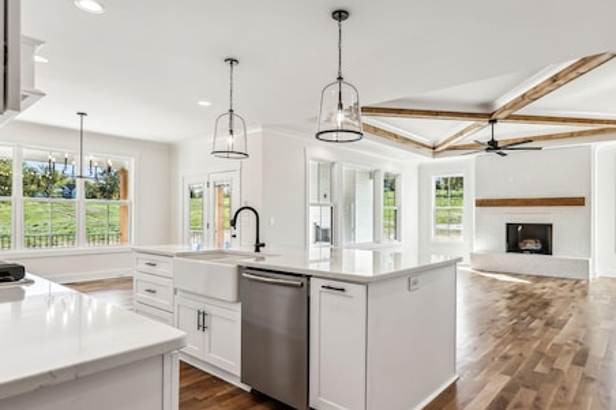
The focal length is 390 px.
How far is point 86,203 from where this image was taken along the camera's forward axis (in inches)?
270

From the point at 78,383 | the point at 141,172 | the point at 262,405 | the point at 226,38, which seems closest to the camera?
the point at 78,383

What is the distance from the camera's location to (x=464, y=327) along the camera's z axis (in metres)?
4.02

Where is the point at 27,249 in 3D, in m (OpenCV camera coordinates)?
(-4.32, 0.70, 6.19)

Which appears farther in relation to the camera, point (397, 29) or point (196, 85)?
point (196, 85)

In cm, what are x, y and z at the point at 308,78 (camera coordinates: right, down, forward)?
(2, -128, 395)

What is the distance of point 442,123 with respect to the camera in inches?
285

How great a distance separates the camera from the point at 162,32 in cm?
300

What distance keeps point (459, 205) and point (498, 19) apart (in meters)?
6.90

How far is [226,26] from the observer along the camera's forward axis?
2.89m

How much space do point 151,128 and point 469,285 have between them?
5.85 m

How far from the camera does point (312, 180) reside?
269 inches

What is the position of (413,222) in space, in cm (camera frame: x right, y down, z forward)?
(259, 43, 927)

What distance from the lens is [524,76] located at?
4.69 metres

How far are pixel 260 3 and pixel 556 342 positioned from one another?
151 inches

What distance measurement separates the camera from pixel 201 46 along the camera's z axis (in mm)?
3254

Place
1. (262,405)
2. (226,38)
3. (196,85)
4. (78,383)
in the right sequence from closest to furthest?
(78,383) → (262,405) → (226,38) → (196,85)

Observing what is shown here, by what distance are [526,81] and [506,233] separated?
416 centimetres

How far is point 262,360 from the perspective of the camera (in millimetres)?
2443

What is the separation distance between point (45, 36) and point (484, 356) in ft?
14.3

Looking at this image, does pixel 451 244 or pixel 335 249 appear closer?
pixel 335 249

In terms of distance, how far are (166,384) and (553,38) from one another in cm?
344

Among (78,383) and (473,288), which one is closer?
(78,383)
